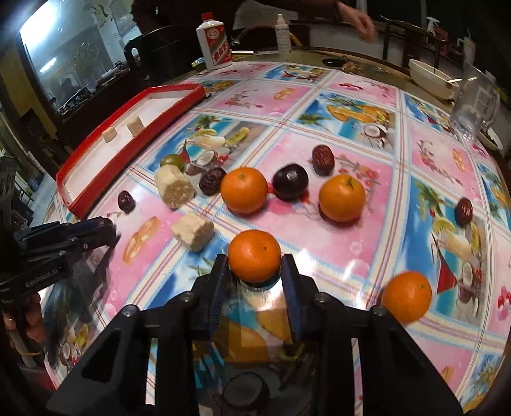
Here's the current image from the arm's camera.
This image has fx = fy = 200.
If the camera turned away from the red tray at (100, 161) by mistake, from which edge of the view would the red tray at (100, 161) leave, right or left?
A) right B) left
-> B) left
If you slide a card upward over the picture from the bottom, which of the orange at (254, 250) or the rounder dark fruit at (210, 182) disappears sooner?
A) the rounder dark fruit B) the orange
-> B) the orange
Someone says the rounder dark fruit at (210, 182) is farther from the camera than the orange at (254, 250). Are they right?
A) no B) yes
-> B) yes
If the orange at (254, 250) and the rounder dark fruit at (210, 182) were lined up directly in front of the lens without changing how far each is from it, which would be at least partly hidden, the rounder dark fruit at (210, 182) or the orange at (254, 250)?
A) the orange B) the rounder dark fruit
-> B) the rounder dark fruit
